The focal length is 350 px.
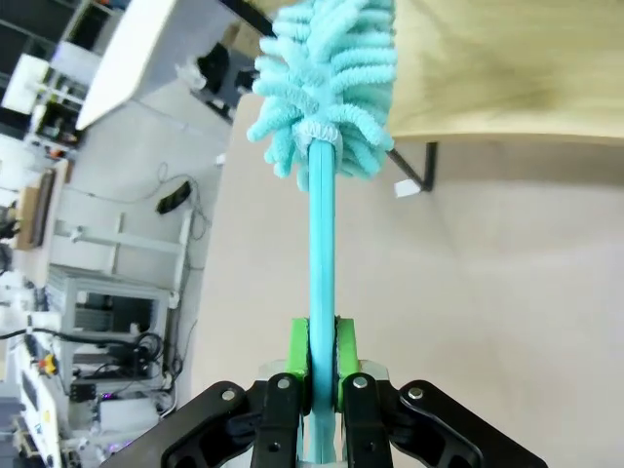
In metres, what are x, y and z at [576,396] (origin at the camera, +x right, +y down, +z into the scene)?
(0.286, 0.172, 0.287)

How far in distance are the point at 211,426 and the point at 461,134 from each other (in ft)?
0.843

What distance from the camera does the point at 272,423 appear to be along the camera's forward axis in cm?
8.8

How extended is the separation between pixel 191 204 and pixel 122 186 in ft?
3.788

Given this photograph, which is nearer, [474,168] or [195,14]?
[474,168]

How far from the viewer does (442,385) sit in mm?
376

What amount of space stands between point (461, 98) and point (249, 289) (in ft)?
1.390

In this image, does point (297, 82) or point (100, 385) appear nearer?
point (297, 82)

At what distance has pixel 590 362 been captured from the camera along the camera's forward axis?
28.7cm

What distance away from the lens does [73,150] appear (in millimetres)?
4004

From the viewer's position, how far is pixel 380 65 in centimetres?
12.7

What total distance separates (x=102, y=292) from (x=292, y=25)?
6.046 ft

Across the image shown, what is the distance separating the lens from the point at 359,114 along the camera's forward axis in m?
0.127

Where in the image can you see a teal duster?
(327, 68)

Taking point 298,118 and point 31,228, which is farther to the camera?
point 31,228

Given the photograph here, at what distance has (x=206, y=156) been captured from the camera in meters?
2.146

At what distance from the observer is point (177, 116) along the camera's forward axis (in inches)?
97.40

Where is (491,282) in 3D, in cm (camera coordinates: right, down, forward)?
(19.8, 4.7, 36.7)
